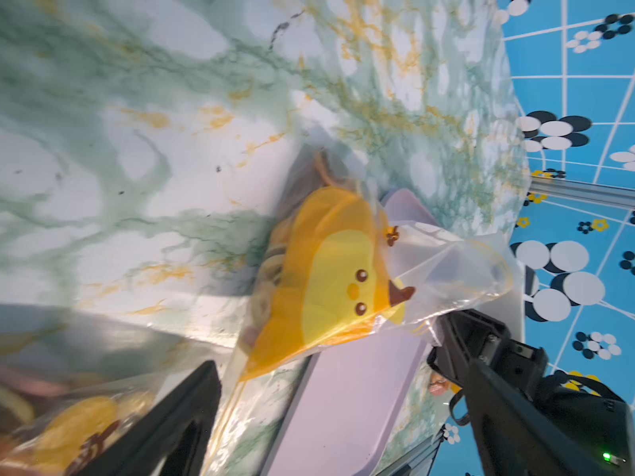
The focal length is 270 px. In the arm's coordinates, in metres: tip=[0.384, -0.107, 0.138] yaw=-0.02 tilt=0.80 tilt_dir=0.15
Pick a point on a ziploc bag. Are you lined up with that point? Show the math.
Ziploc bag: at (26, 423)
Going straight down, the gripper lands at: (203, 257)
Error right in the picture ≈ -0.086 m
Error up in the picture ≈ -0.031 m
Picture right, in the arm's axes = (cos(yaw), sin(yaw)) = (cos(-0.02), sin(-0.02)) = (1.000, -0.020)
Picture up, in the arm's axes = (-sin(yaw), cos(yaw)) = (0.020, 1.000)
Move = error right · picture right + error up · picture up = -0.086 · (1.000, -0.020) + (-0.031) · (0.020, 1.000) = (-0.087, -0.029) m
New position = tip + move = (0.384, -0.107) + (-0.087, -0.029) = (0.297, -0.136) m
Distance to move = √((-0.087)² + (-0.029)²) = 0.092 m
Lined up (within 0.02 m)? 0.092 ≥ 0.02, so no
